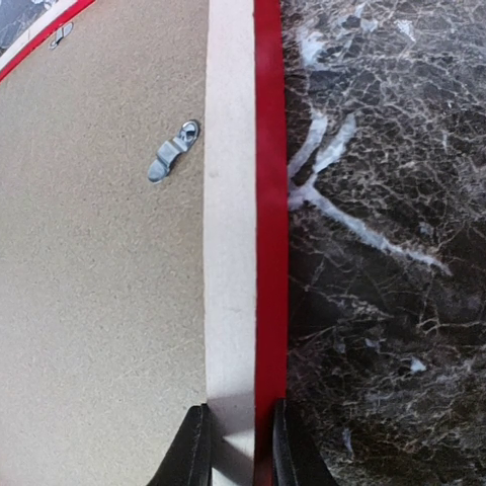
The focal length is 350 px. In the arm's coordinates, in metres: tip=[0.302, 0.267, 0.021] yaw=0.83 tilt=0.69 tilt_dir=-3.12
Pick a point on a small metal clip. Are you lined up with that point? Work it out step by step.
Small metal clip: pixel (183, 141)
Going straight down, the gripper lands at: (242, 419)
Gap right in the picture ≈ -0.024 m
Gap up in the picture ≈ 0.087 m
Picture right, in the arm's axes = (cos(yaw), sin(yaw)) = (cos(0.83), sin(0.83)) = (0.675, 0.738)
Picture up, in the arm's axes = (-sin(yaw), cos(yaw)) = (-0.738, 0.675)
Move = gap right × picture right + gap up × picture up = -0.024 × (0.675, 0.738) + 0.087 × (-0.738, 0.675) = (-0.080, 0.041) m
Goal = tip + move = (0.302, 0.267) + (-0.080, 0.041) = (0.222, 0.308) m
Length of the move = √((-0.080)² + 0.041²) = 0.090 m
Lined up (within 0.02 m)? 0.090 ≥ 0.02, so no
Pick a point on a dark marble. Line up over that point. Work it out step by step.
Dark marble: pixel (430, 106)
Going straight down, the gripper lands at: (242, 419)
Gap right in the picture ≈ 0.052 m
Gap up in the picture ≈ 0.088 m
Picture right, in the arm's axes = (cos(yaw), sin(yaw)) = (cos(0.83), sin(0.83)) = (0.675, 0.738)
Picture up, in the arm's axes = (-sin(yaw), cos(yaw)) = (-0.738, 0.675)
Move = gap right × picture right + gap up × picture up = 0.052 × (0.675, 0.738) + 0.088 × (-0.738, 0.675) = (-0.030, 0.098) m
Goal = tip + move = (0.302, 0.267) + (-0.030, 0.098) = (0.272, 0.365) m
Length of the move = √((-0.030)² + 0.098²) = 0.102 m
Lined up before moving (within 0.02 m)? 0.102 ≥ 0.02, so no
